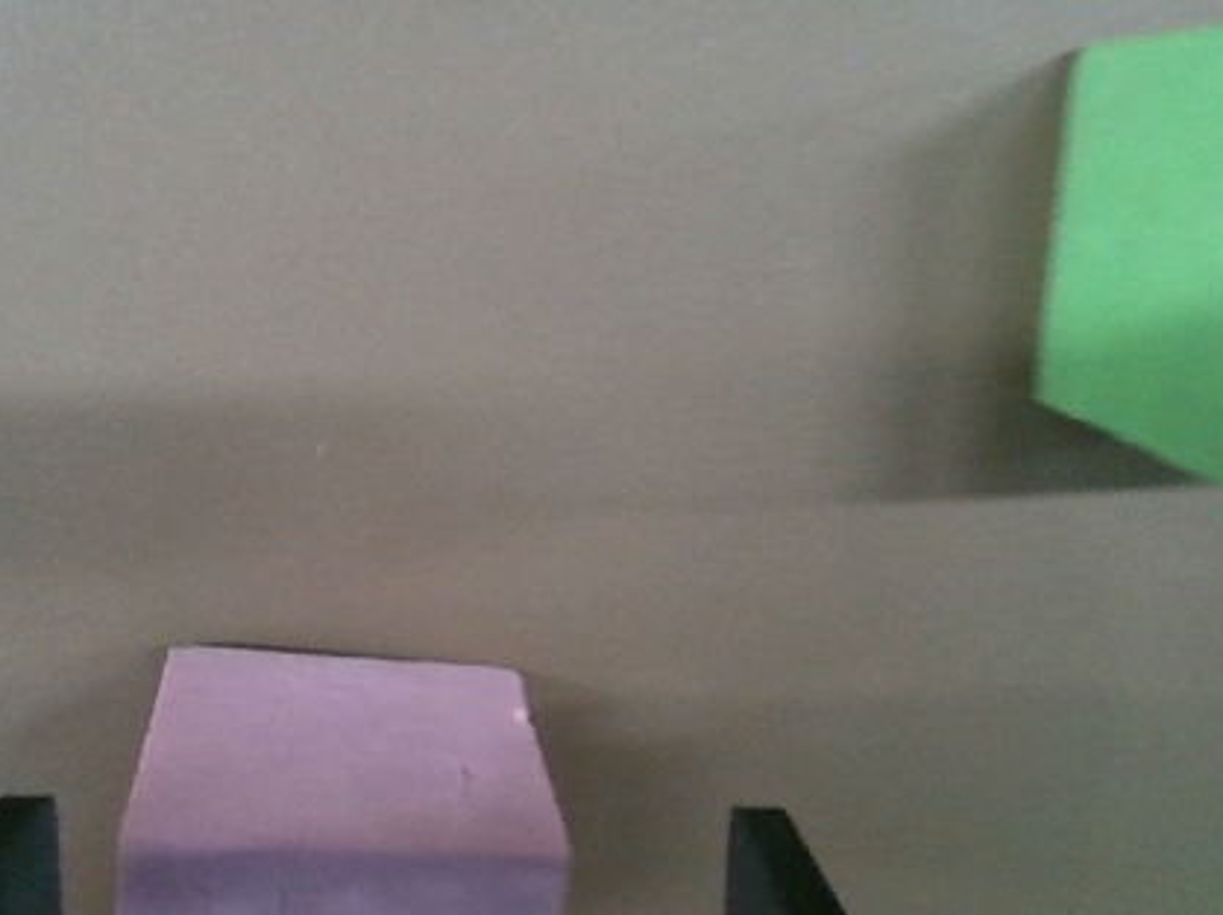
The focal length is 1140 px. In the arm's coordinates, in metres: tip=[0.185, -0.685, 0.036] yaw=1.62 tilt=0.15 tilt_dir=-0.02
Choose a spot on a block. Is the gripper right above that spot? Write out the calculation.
Block: pixel (344, 846)
Going straight down, the gripper lands at: (395, 864)
Gap right in the image ≈ -0.006 m
Gap up in the image ≈ 0.010 m
Image right, in the arm's axes = (cos(yaw), sin(yaw)) = (cos(1.62), sin(1.62)) = (-0.049, 0.999)
Image up, in the arm's axes = (-sin(yaw), cos(yaw)) = (-0.999, -0.049)
Move = gap right * image right + gap up * image up = -0.006 * (-0.049, 0.999) + 0.010 * (-0.999, -0.049) = (-0.010, -0.006) m
New position = tip + move = (0.185, -0.685) + (-0.010, -0.006) = (0.175, -0.691) m
Distance to move = sqrt((-0.010)^2 + (-0.006)^2) = 0.012 m
Lined up (within 0.02 m)? 0.012 < 0.02, so yes
